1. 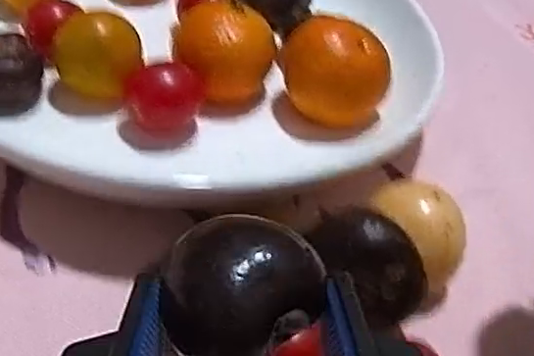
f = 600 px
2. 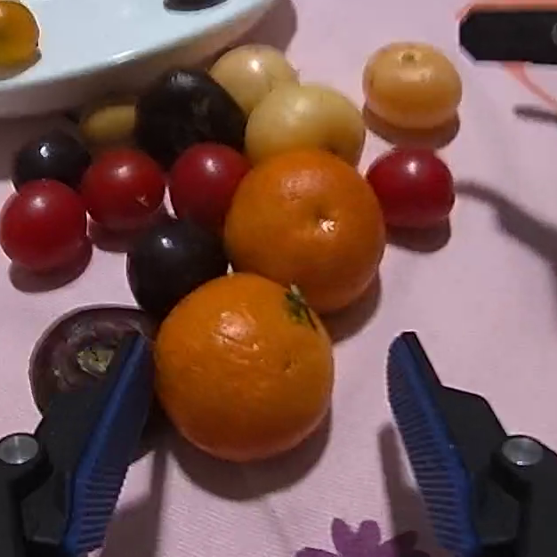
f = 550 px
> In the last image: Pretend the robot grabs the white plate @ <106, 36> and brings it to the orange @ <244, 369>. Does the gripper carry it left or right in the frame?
right
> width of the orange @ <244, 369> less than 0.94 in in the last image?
no
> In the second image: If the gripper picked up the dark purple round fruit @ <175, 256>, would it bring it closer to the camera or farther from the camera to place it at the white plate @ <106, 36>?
farther
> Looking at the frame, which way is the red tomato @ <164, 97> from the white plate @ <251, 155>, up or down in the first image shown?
up
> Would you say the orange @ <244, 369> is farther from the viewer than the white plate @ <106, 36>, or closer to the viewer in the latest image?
closer
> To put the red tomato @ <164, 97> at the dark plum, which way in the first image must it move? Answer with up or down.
down
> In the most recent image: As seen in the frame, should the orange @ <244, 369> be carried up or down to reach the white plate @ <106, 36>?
up
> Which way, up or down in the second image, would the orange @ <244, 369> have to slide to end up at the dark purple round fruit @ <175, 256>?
up
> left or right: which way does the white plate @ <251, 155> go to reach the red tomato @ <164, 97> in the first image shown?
left
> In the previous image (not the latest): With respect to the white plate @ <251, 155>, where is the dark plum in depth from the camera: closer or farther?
closer
